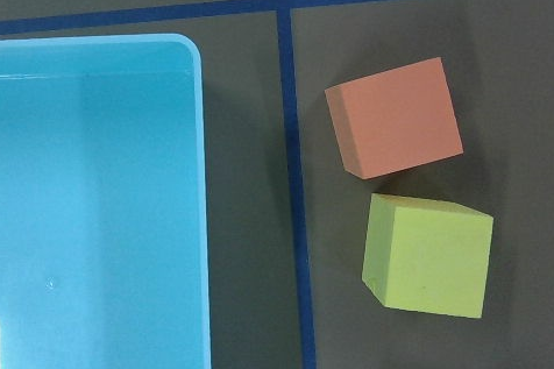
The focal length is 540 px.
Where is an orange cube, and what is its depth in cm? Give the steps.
Pixel: (392, 116)
Endpoints: (337, 135), (451, 105)
Span in the image = √((451 - 337)² + (135 - 105)²) = 118 px
True span ≈ 7.5 cm
Depth = focal length · true span / span in the image = 540 · 7.5 / 118 = 34.3 cm
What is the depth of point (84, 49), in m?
0.305
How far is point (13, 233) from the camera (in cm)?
40.5
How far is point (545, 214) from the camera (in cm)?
39.0
